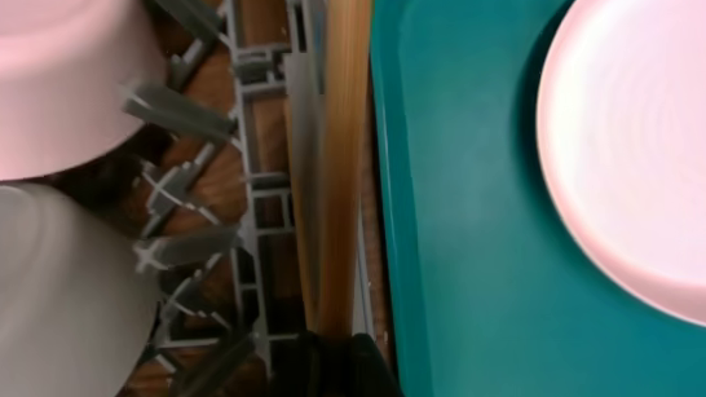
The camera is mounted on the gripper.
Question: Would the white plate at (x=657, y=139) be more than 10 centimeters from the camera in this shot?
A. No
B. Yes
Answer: B.

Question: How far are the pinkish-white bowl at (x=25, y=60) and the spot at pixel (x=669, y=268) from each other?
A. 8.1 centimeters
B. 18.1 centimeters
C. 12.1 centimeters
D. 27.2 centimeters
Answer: D.

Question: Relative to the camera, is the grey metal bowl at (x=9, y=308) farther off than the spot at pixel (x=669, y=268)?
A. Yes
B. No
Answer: B.

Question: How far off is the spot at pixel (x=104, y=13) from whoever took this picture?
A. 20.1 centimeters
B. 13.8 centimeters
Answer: B.

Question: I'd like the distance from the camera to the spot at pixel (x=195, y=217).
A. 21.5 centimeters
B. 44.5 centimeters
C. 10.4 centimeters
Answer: A.

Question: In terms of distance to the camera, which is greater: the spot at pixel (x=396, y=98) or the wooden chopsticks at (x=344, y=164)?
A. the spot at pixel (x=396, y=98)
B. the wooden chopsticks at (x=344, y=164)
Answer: A.

